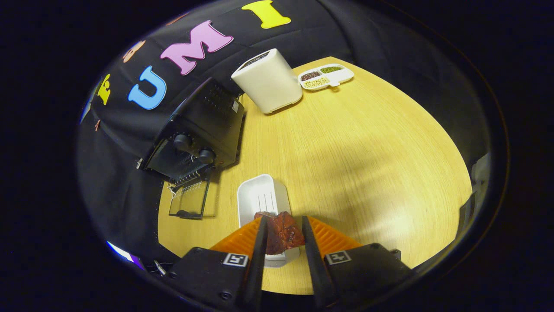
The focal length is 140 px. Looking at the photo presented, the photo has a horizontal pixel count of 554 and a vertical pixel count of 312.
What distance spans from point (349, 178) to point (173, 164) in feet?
1.840

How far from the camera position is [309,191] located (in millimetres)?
218

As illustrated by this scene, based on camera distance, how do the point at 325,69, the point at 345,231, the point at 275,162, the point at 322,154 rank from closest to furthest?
the point at 345,231
the point at 322,154
the point at 275,162
the point at 325,69

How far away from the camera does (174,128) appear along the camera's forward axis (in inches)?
7.80

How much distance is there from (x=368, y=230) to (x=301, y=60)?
2.667ft

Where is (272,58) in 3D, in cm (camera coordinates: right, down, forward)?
(-1.8, -25.6, 22.8)

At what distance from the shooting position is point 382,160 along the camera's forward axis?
181 millimetres

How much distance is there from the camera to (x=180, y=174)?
1.427 feet

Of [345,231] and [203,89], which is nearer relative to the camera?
[345,231]

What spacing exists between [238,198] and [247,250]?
13.9 centimetres

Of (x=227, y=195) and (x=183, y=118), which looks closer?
(x=183, y=118)

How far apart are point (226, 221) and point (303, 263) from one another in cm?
19.2

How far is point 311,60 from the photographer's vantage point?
0.546 m

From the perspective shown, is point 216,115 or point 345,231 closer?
point 345,231

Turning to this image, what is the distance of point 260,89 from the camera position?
28.5 centimetres

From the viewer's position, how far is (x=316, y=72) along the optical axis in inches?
14.71

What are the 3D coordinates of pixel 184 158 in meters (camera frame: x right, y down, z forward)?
(-0.349, -0.012, 0.428)

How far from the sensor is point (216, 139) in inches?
10.73

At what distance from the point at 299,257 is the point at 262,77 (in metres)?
0.385

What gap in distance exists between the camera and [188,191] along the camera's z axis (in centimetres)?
40.1

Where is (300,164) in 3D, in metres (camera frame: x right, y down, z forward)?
(0.034, 0.006, 0.251)

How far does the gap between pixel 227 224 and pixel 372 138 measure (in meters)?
0.341

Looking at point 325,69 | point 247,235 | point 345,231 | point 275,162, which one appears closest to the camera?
point 247,235
